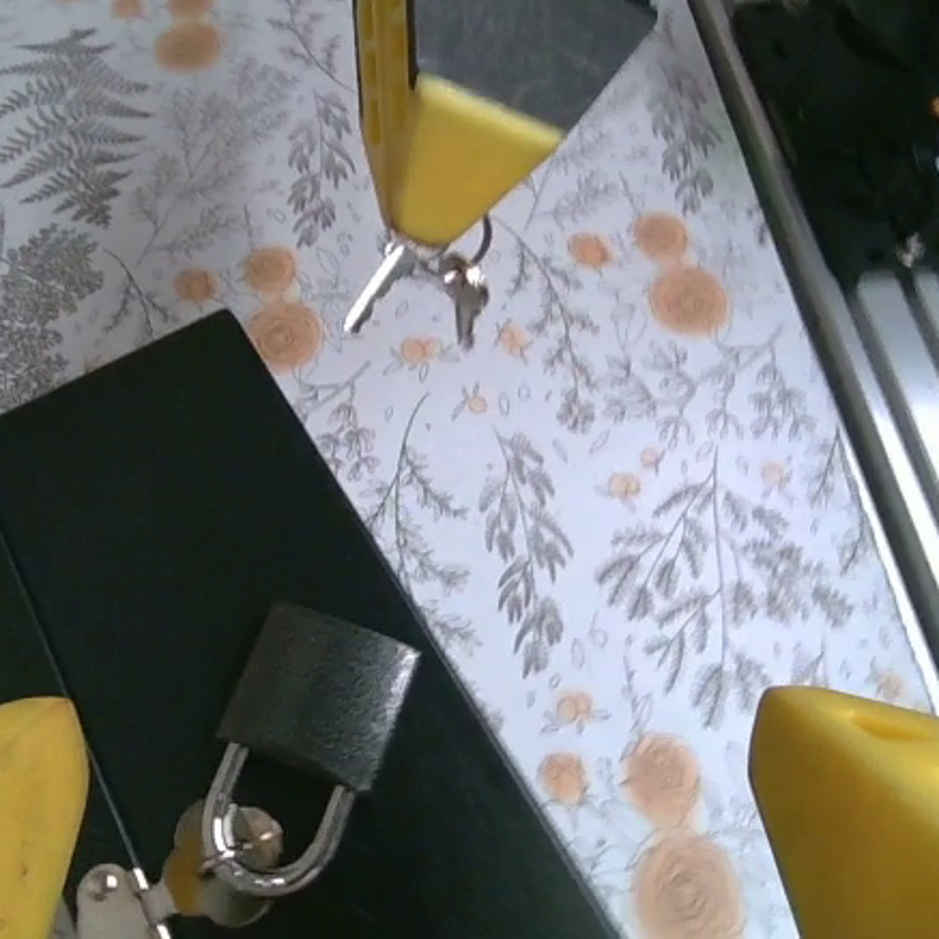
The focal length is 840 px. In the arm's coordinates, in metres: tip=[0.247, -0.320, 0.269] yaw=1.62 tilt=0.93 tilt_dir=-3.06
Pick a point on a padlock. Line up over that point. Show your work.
Padlock: pixel (316, 708)
Spot straight below the gripper: (437, 784)
Error right in the picture ≈ -0.022 m
Error up in the picture ≈ 0.013 m
Picture right, in the arm's axes = (cos(yaw), sin(yaw)) = (cos(1.62), sin(1.62)) = (-0.049, 0.999)
Picture up, in the arm's axes = (-sin(yaw), cos(yaw)) = (-0.999, -0.049)
Move = error right × picture right + error up × picture up = -0.022 × (-0.049, 0.999) + 0.013 × (-0.999, -0.049) = (-0.012, -0.023) m
New position = tip + move = (0.247, -0.320) + (-0.012, -0.023) = (0.235, -0.343) m
Distance to move = √((-0.012)² + (-0.023)²) = 0.026 m
Lined up already (within 0.02 m)? 0.026 ≥ 0.02, so no
